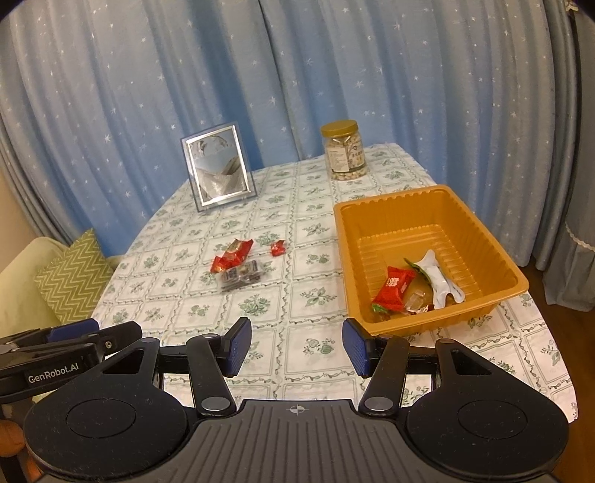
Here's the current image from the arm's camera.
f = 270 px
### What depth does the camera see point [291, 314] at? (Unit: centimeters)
38.9 cm.

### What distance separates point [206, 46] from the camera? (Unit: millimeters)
701 mm.

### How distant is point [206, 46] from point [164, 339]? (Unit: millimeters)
894 mm.

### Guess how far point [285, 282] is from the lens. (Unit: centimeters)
44.6 cm.

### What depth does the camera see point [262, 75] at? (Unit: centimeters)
71.6 cm.

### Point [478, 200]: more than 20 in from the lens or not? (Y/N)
Y.

